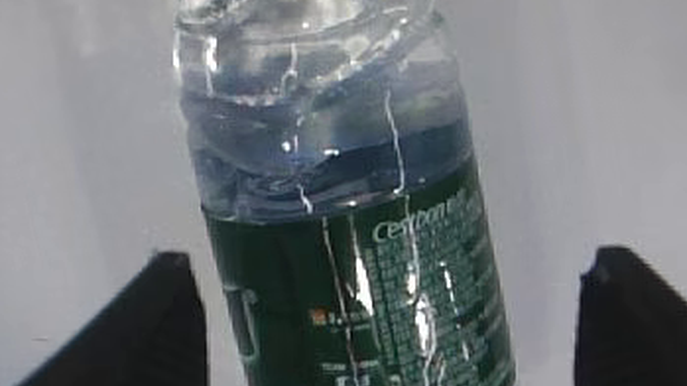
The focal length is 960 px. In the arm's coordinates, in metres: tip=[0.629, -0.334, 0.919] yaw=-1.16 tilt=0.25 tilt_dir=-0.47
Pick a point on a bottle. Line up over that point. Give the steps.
Bottle: pixel (345, 251)
Where the gripper would land: (313, 117)
Error right in the picture ≈ 0.005 m
Error up in the picture ≈ -0.025 m
Picture right, in the arm's axes = (cos(yaw), sin(yaw)) = (cos(-1.16), sin(-1.16)) = (0.399, -0.917)
Picture up, in the arm's axes = (-sin(yaw), cos(yaw)) = (0.917, 0.399)
Move = error right × picture right + error up × picture up = 0.005 × (0.399, -0.917) + (-0.025) × (0.917, 0.399) = (-0.021, -0.015) m
Target = tip + move = (0.629, -0.334) + (-0.021, -0.015) = (0.608, -0.349) m
Length of the move = √((-0.021)² + (-0.015)²) = 0.026 m
Lined up before moving (within 0.02 m)? 0.026 ≥ 0.02, so no
